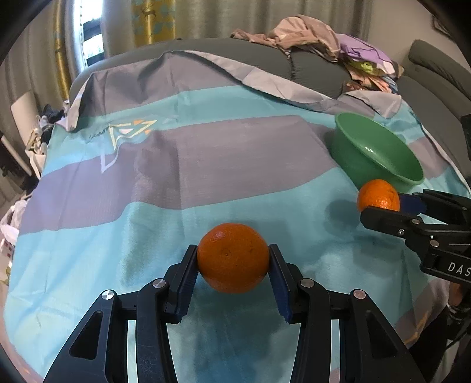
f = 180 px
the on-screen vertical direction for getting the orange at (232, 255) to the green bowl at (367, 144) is up
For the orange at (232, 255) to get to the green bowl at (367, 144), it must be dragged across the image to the right.
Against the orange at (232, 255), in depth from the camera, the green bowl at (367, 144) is farther.
